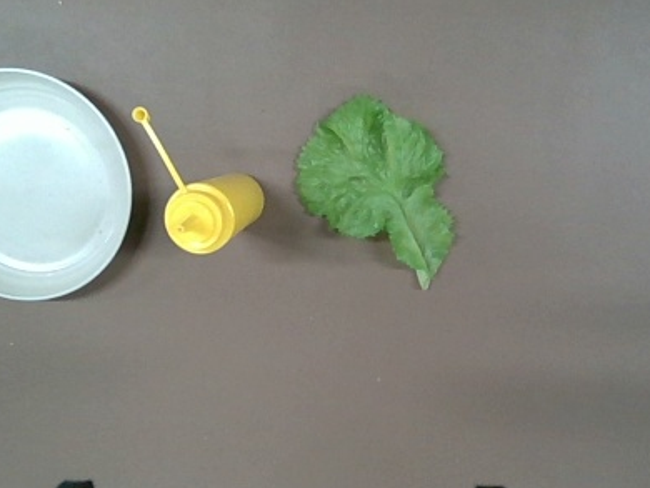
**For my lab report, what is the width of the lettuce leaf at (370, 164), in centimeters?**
~14.2 cm.

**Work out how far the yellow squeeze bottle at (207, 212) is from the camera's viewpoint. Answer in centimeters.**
~41.8 cm.

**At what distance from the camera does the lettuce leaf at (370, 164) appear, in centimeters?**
~54.4 cm.

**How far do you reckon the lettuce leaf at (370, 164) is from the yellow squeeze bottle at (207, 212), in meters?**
~0.177 m.

